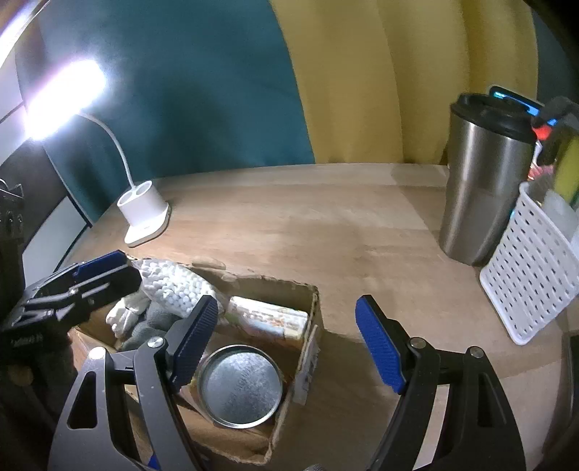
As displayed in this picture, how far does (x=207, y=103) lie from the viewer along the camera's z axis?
33.8 centimetres

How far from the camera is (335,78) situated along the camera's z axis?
256 mm

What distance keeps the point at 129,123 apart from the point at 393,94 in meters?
0.575

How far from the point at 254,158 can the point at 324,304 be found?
0.331 metres

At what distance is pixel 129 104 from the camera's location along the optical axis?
1.161ft

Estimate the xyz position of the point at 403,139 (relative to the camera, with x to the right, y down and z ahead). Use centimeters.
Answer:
(19.3, -16.2, 30.8)

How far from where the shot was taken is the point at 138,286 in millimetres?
119

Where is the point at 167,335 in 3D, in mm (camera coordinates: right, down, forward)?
(-50, 41, 77)

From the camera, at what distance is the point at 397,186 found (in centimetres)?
30.2

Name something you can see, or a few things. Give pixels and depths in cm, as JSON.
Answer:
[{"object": "cotton swabs", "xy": [174, 286], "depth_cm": 14.3}, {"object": "desk", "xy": [326, 225], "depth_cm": 28.2}]

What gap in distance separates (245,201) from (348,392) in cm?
31.2

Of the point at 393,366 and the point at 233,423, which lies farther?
the point at 233,423

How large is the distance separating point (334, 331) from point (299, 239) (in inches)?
4.91

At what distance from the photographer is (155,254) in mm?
320

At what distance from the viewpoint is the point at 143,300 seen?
210 millimetres

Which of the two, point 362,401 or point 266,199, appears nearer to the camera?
point 362,401

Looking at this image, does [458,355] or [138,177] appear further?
[138,177]

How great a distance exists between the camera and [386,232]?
24.9cm
